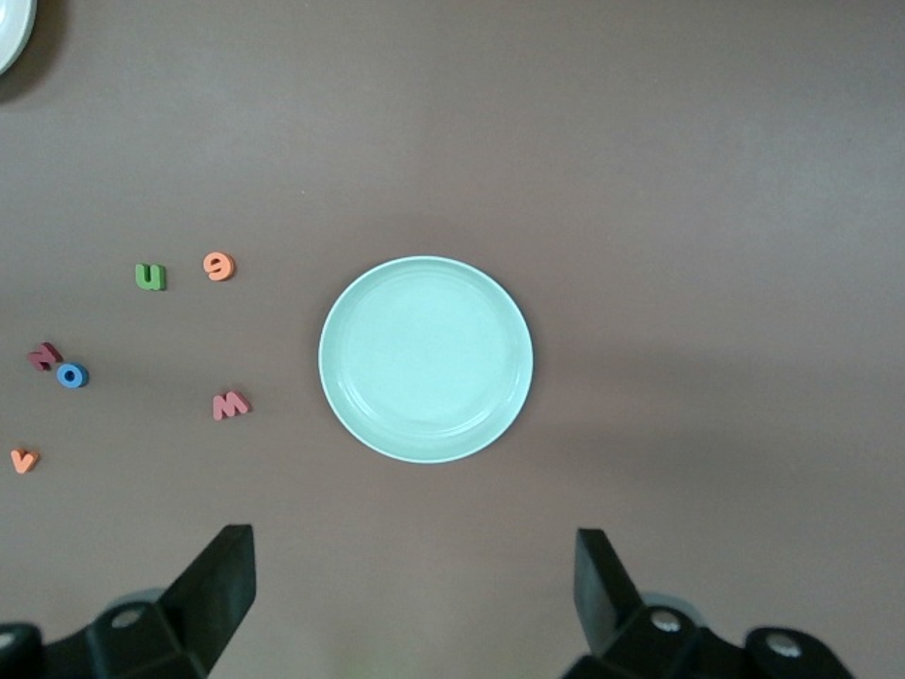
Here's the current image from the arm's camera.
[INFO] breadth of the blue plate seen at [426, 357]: 19.8 cm.
